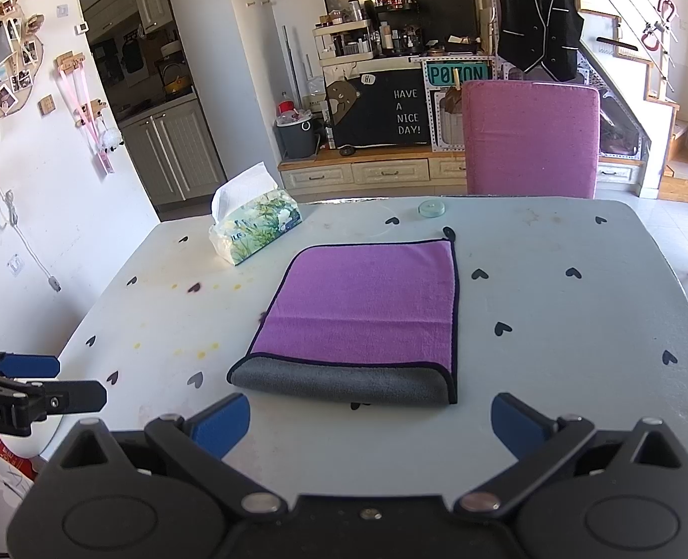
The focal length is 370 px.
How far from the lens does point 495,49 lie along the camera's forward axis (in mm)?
1582

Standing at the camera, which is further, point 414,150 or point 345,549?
point 414,150

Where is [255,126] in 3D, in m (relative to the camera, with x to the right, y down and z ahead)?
(-0.580, -0.986, 2.220)

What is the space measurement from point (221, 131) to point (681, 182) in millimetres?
3119

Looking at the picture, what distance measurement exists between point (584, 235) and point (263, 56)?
2257 millimetres

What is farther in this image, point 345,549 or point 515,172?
point 515,172

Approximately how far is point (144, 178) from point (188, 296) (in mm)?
2587

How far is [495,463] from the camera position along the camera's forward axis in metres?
0.331

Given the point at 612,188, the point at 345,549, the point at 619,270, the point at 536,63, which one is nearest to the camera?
the point at 345,549

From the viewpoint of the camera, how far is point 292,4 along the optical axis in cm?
201.4

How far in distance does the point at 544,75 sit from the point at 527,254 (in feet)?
5.409

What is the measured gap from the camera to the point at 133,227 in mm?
1314

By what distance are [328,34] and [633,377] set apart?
2251 millimetres

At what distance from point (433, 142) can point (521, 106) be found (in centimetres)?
61.8

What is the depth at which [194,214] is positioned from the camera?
8.757 ft

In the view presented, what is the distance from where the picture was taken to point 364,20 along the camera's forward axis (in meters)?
1.746

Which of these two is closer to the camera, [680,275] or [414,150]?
[680,275]

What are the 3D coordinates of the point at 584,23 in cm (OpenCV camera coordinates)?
(120.7, -138.5, 129.2)

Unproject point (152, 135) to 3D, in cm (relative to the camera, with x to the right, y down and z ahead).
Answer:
(-145.3, -109.5, 240.2)

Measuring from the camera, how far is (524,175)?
176.0cm

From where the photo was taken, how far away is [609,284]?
0.475 meters

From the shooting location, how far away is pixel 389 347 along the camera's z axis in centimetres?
48.0

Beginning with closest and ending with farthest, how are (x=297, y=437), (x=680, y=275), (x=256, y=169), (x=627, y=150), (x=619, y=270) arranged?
(x=297, y=437)
(x=619, y=270)
(x=256, y=169)
(x=680, y=275)
(x=627, y=150)
